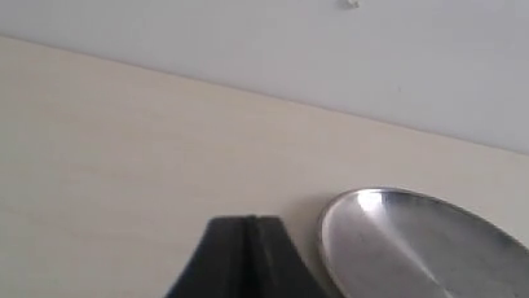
What move in the plane at right angles to the fingers makes the tool tip face the plate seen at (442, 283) head-on? 15.1 centimetres to the right; 23.5 centimetres down.
What advance is still needed to bring the fingertips level with the plate? 30.6 centimetres.
